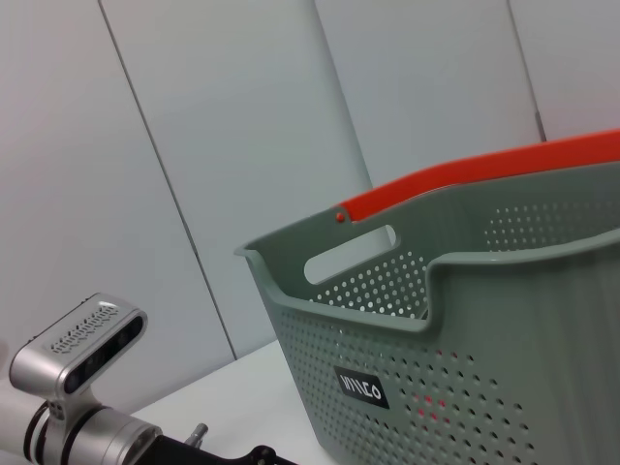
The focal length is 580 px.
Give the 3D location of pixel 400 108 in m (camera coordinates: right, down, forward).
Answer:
(0.112, -0.165, 0.775)

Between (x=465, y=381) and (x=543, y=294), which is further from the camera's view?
(x=465, y=381)

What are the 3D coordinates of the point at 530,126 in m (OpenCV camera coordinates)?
(0.211, -0.106, 0.581)

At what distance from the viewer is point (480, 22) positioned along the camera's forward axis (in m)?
0.595

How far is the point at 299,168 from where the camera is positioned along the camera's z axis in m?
0.896

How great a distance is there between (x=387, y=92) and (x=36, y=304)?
53.7 centimetres

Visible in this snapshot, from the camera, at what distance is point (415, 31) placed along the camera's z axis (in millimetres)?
693

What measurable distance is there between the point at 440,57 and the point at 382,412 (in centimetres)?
44.2

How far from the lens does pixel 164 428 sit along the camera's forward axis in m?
0.708

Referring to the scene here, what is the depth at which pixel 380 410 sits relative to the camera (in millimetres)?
373

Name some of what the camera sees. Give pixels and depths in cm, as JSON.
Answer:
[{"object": "bin", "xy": [466, 321], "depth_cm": 26.9}]

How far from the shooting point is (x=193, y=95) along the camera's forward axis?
0.827 meters

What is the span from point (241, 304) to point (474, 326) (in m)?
0.636

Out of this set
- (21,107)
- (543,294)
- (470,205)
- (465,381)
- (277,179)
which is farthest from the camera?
(277,179)

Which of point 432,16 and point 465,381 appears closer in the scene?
point 465,381

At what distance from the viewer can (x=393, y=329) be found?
31.1 centimetres

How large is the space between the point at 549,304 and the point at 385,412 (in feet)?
0.547

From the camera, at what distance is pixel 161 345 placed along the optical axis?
0.832m
